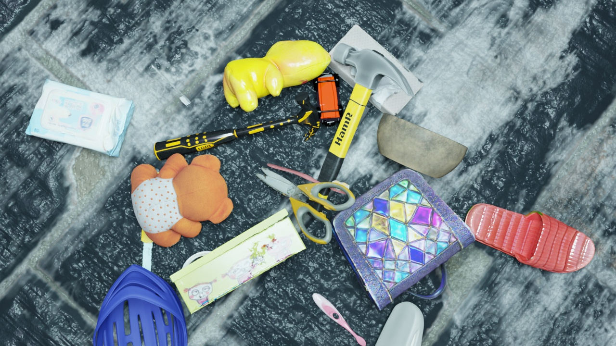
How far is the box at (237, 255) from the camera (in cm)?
77.8
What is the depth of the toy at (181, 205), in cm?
81.3
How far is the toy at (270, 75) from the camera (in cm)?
81.2
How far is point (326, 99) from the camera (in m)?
0.832
